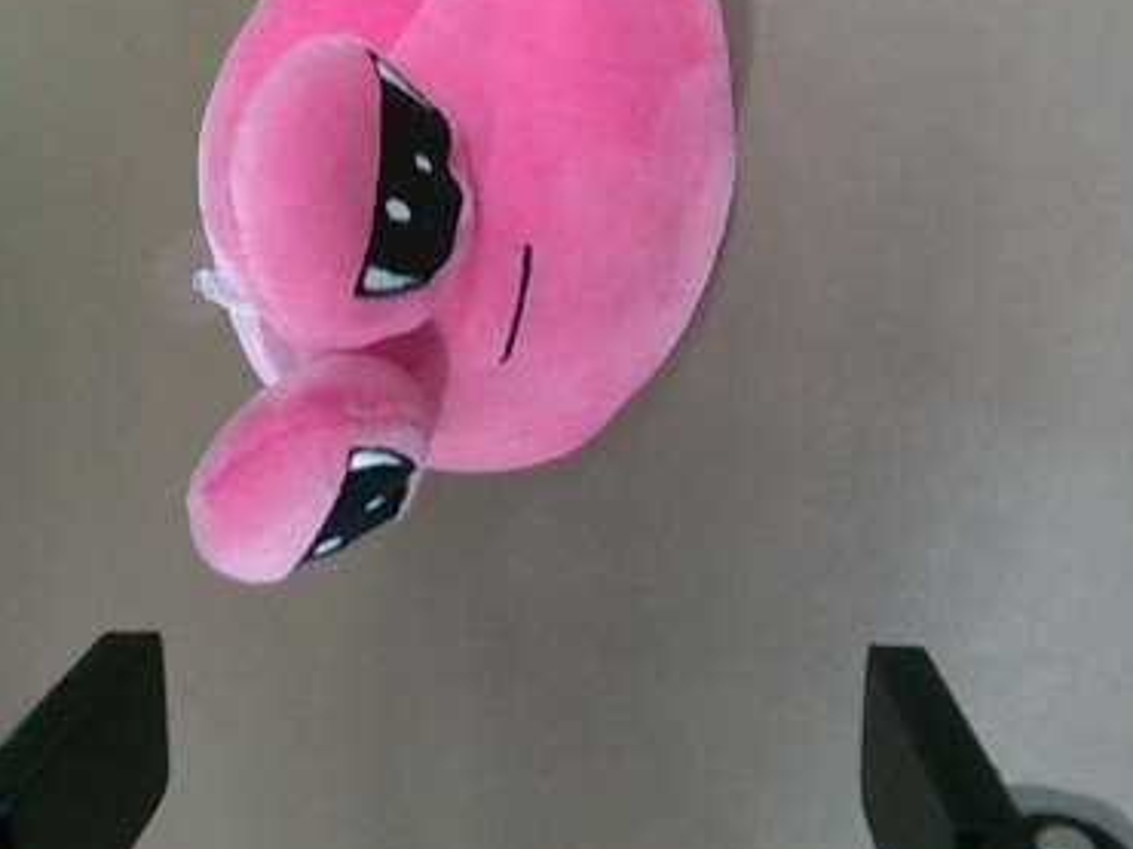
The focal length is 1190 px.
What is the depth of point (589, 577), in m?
0.440
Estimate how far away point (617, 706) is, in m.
0.452
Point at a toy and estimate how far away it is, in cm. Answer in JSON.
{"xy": [488, 194], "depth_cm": 27.0}
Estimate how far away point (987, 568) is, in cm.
38.2
